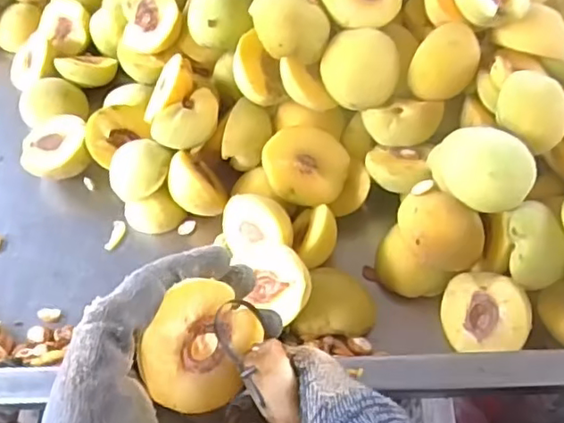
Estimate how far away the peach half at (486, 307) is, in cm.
40.0
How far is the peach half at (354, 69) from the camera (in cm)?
44.3
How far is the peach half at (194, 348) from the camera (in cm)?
29.4
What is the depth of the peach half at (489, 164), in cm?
39.1
